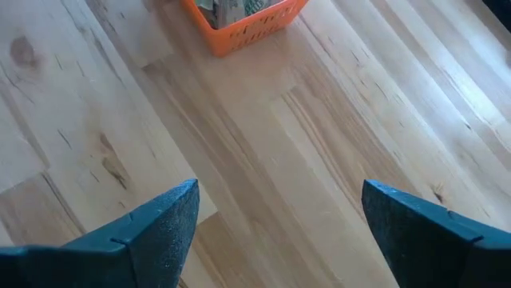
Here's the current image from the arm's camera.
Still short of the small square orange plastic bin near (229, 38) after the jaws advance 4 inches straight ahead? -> yes
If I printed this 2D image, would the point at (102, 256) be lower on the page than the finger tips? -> yes
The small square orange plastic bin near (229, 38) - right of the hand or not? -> no
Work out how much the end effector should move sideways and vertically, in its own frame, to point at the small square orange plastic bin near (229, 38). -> left by 1.4 inches, then up by 2.5 inches
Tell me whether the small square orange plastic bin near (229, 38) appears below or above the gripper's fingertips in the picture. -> above
